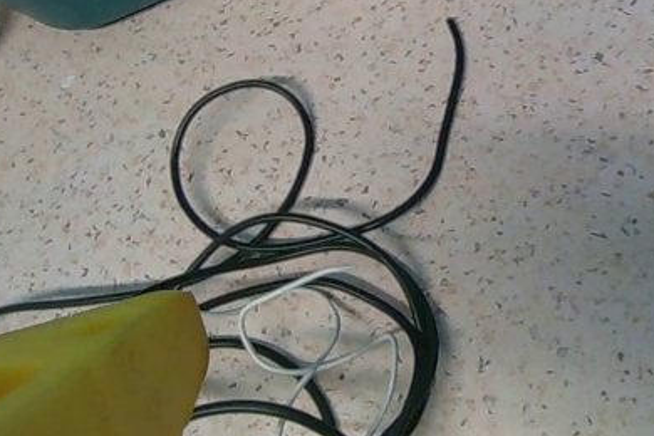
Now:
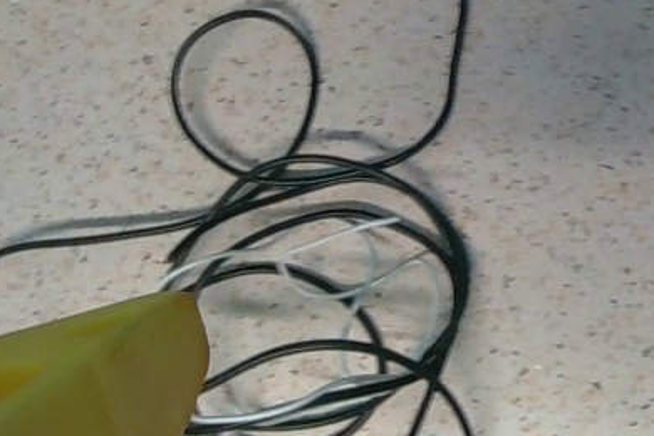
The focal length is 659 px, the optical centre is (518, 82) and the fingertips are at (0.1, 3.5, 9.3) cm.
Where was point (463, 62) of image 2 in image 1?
[454, 129]
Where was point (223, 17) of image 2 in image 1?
[228, 86]
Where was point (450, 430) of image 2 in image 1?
out of view
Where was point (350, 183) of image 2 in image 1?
[329, 251]
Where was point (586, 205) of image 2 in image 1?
[574, 278]
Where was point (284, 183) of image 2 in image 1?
[262, 249]
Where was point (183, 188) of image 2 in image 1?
[169, 257]
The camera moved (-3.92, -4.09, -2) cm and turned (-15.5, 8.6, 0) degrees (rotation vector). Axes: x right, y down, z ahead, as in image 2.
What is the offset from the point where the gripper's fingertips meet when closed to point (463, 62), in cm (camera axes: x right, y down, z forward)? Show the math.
In image 1: (454, 129)
Lens distortion: small
With the camera's turn undone = (454, 129) rotated by (15.5, -8.6, 0) degrees = (349, -53)
Disparity in y = -53 − 62 = -115 px
Pixels from centre = -53 − 82 = -135 px
Depth = (focal length × move down − pixels from centre × move ahead) / disparity = (659 × (-4.09) − (-135) × (-2)) / (-115) = (-2695.31 − 270) / (-115) = -2965.31 / (-115) = 25.8 cm
Right of the camera = (x − centre x) × depth / focal length = (463 − 518) × 25.8 / 659 = -2.2 cm
Down from the camera = (y − centre y) × depth / focal length = (62 − 82) × 25.8 / 659 = -0.8 cm
Offset = (right, down, depth) − fingertips = (-2.2, -0.8, 25.8) − (0.1, 3.5, 9.3) = (-2.3, -4.3, 16.5) cm
Is that point where the fingertips would close? no
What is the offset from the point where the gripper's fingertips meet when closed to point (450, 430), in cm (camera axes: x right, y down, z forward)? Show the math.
In image 1: out of view, so can't triangulate
Depth by eye ≈ 22.8 cm
Right of the camera ≈ -2.4 cm
Down from the camera ≈ 12.2 cm
Offset = (right, down, depth) − fingertips = (-2.4, 12.2, 22.8) − (0.1, 3.5, 9.3) = (-2.5, 8.7, 13.5) cm
Is that point where the fingertips would close? no
